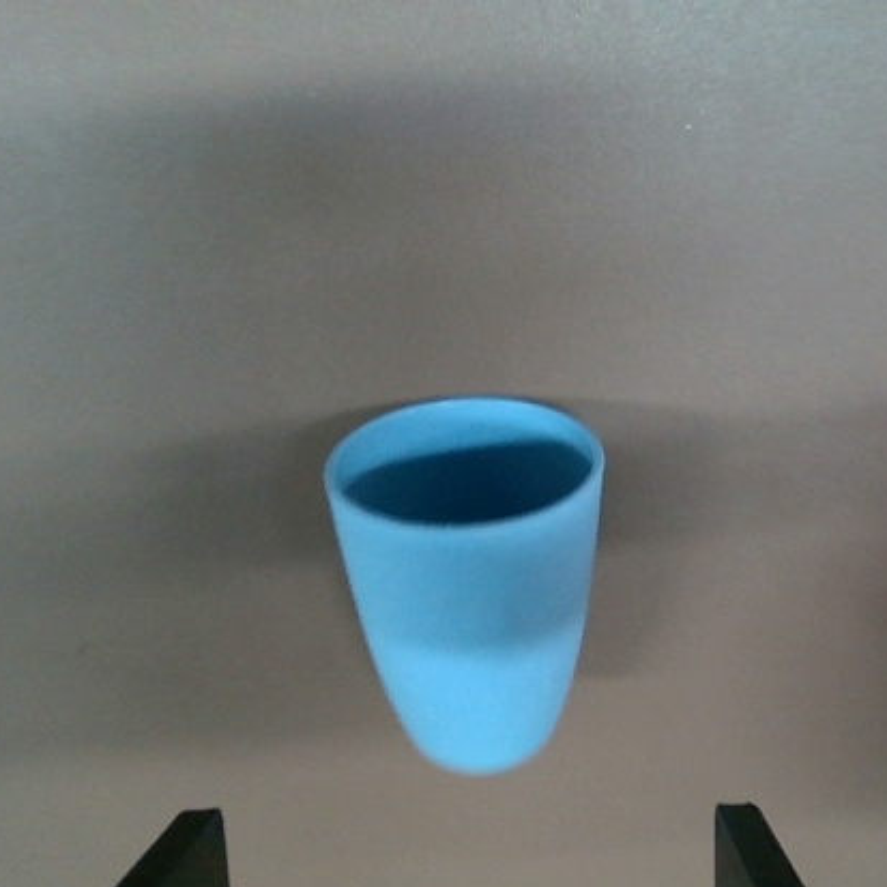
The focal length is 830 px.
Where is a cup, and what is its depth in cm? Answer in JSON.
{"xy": [462, 495], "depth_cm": 27.9}
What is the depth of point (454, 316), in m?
0.25
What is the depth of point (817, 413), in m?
0.26
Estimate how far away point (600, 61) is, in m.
0.22
